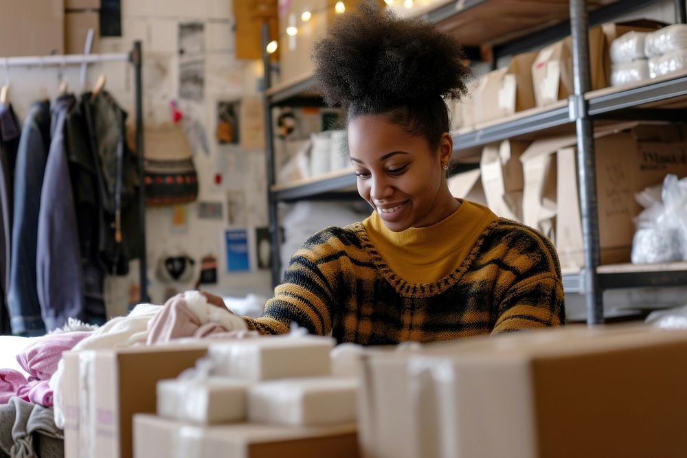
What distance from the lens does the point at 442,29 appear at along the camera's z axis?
3.05m

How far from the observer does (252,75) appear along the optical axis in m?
4.34

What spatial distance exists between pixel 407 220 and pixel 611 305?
1.64m

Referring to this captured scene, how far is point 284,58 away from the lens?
4043 millimetres

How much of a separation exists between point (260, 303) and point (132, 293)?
0.91 meters

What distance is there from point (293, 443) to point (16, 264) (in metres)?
3.13

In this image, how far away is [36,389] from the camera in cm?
126

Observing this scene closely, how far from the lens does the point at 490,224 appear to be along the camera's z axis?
1.52 m

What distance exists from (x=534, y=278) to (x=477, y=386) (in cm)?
88

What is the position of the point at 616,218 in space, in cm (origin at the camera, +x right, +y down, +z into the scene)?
(76, -3, 238)

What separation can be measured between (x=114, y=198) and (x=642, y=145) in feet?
7.25

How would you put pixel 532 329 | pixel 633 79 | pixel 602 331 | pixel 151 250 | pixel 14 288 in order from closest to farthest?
pixel 602 331, pixel 532 329, pixel 633 79, pixel 14 288, pixel 151 250

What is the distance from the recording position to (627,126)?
8.17ft

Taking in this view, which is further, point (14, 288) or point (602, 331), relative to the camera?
point (14, 288)

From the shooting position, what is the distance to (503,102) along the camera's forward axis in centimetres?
261

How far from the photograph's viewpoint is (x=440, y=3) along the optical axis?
2.82 metres

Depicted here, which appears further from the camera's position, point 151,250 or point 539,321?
point 151,250

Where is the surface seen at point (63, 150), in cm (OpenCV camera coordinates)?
(-115, -33, 353)

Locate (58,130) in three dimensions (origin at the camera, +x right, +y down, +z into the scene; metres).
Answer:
(-1.18, -0.41, 3.56)

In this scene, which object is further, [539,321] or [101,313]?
[101,313]

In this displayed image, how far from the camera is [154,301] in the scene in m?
4.07

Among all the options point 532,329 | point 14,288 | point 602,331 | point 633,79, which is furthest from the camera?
point 14,288

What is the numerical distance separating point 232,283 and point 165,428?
3575 millimetres
